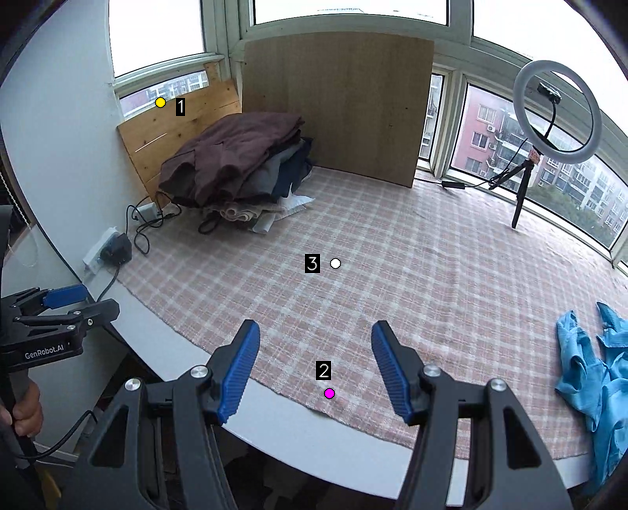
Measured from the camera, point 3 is 414 mm away.
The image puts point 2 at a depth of 271 mm.
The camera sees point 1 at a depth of 424 mm.
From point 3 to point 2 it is 217 mm.
